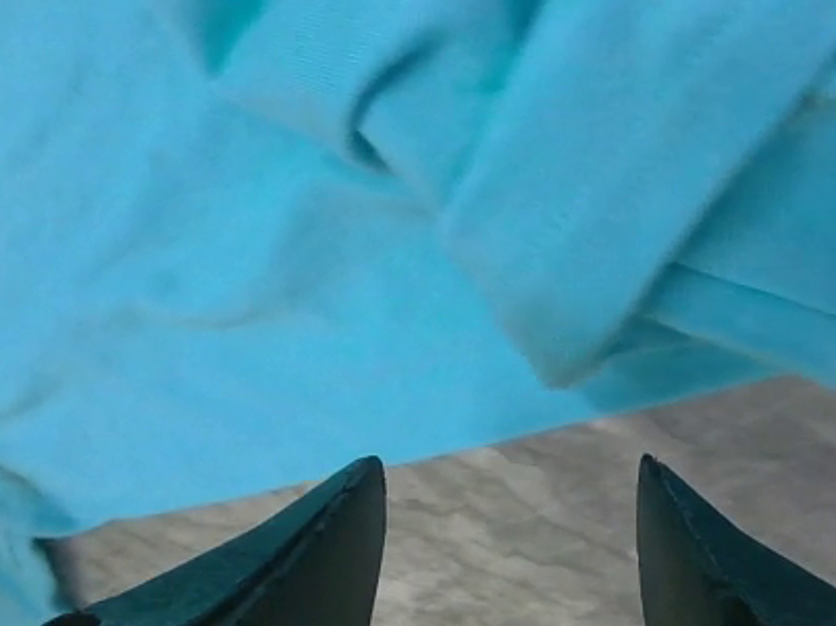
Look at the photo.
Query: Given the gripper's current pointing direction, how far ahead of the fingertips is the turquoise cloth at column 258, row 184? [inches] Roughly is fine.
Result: 3
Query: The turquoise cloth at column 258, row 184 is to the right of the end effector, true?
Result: no
